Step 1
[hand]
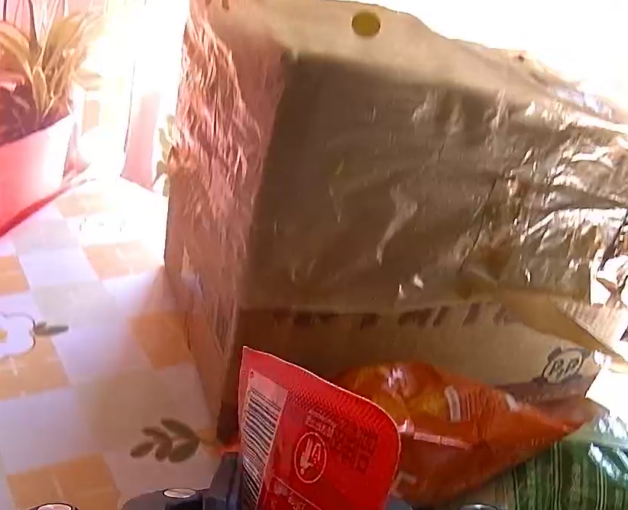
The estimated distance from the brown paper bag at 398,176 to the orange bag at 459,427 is 10.6 centimetres.
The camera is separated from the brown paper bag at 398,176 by 24.0 centimetres.
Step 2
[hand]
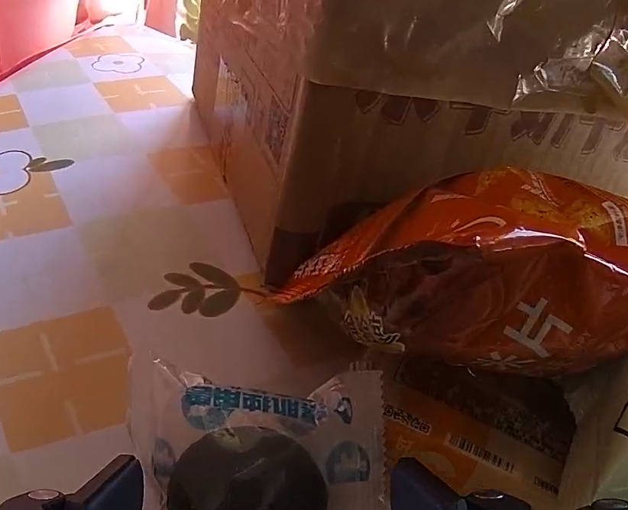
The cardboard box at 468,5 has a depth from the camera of 16.8 centimetres.
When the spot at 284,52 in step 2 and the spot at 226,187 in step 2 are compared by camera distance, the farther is the spot at 226,187 in step 2.
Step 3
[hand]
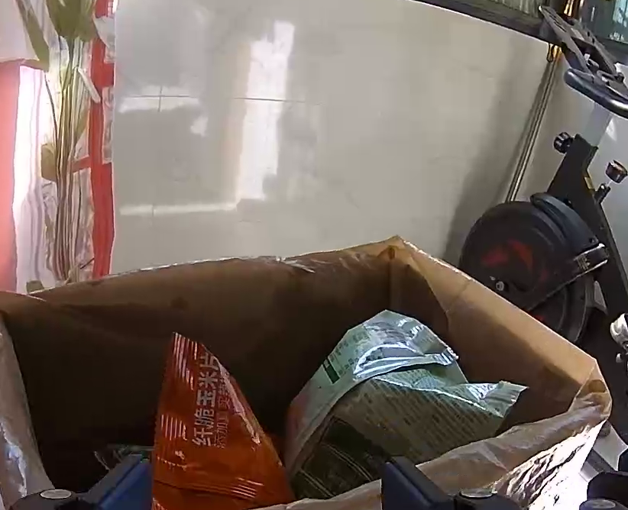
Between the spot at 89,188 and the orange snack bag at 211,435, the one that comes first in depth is the orange snack bag at 211,435.
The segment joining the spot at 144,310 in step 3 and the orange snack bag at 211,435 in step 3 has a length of 10.7 centimetres.
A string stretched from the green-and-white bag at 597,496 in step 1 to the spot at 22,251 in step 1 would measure 43.7 centimetres.
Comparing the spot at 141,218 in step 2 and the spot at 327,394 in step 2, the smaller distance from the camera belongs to the spot at 327,394 in step 2.
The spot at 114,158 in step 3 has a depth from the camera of 115.4 centimetres.
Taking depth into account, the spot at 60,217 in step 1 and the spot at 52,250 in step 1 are 6.2 centimetres apart.
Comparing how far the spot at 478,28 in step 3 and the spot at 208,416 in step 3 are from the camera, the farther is the spot at 478,28 in step 3.
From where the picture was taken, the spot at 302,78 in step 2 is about 18.2 centimetres away.
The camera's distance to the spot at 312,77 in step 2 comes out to 17.7 centimetres.
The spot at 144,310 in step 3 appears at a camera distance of 32.4 centimetres.
